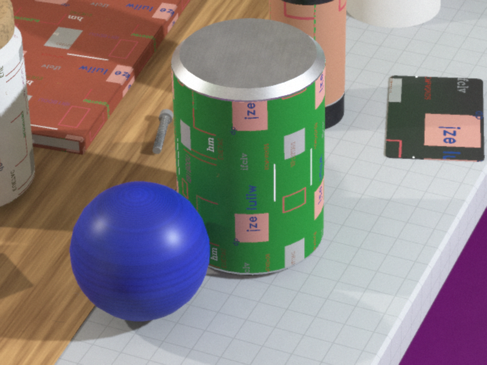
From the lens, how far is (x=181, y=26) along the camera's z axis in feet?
3.557

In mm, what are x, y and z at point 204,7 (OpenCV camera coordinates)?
(-25, -110, 1104)

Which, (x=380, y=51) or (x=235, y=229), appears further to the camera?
(x=380, y=51)

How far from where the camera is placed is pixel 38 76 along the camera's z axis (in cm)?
102.1

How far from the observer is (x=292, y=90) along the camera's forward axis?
821mm

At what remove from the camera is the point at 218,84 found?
2.690ft

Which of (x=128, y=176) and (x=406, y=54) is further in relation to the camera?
(x=406, y=54)

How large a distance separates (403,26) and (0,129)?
29.6 centimetres

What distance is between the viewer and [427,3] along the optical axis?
3.540 ft

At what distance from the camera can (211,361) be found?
2.710ft

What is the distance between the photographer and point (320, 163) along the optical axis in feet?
2.836

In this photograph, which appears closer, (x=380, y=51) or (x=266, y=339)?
(x=266, y=339)

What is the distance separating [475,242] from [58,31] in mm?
1224

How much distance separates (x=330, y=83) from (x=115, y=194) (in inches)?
7.60

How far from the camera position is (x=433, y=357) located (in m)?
2.028

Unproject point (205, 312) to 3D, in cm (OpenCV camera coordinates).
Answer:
(-1.9, 6.3, 85.6)

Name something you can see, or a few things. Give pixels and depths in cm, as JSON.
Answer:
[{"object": "can", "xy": [252, 141], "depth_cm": 82.8}, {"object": "bolt", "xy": [162, 129], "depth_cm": 97.8}]

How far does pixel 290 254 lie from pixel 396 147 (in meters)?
0.128
